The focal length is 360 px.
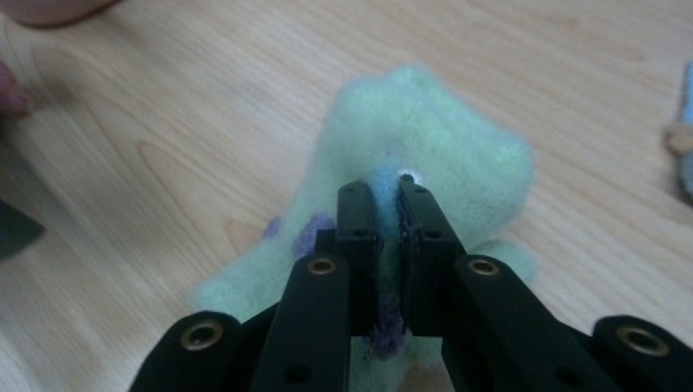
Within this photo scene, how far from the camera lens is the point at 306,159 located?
161 millimetres

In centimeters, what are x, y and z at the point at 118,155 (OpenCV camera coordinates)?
(-10.1, -1.8, 15.6)

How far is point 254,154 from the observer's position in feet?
0.526

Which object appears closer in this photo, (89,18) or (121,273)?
(121,273)

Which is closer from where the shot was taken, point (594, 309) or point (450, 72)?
point (594, 309)

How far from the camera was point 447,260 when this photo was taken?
69 millimetres

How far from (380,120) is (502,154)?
33 mm

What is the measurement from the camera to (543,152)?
0.553 ft

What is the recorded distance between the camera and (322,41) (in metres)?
0.195

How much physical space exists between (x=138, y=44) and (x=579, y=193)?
0.231 metres

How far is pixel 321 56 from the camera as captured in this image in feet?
0.624

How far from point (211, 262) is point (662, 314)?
176mm

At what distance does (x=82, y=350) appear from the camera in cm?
12.1

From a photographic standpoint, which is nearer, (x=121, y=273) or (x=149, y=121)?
(x=121, y=273)

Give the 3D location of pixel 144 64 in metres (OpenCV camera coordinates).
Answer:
(-0.103, -0.067, 0.181)

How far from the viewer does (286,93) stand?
177 mm

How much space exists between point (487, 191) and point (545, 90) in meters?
0.131

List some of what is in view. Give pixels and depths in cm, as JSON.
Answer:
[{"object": "wooden table", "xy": [162, 123], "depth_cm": 16.5}]
